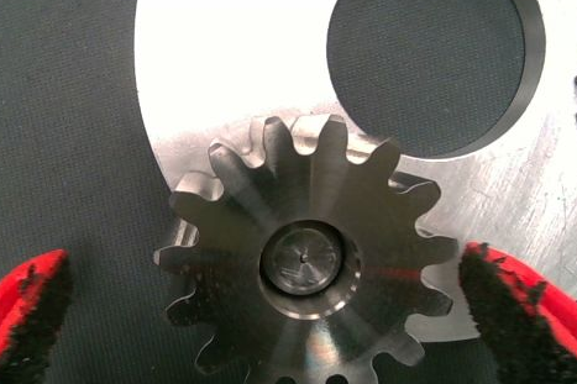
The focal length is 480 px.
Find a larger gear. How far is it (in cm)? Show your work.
Pixel: (307, 258)
Edge pixels: (271, 118), (335, 375)
Apparent span = √((335 - 271)² + (375 - 118)²) = 265 px
Physical span ≈ 4.8 cm
Depth = focal length · physical span / apparent span = 480 · 4.8 / 265 = 8.7 cm
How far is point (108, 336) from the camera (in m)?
0.115
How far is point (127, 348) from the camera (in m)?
0.116
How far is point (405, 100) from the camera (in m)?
0.115
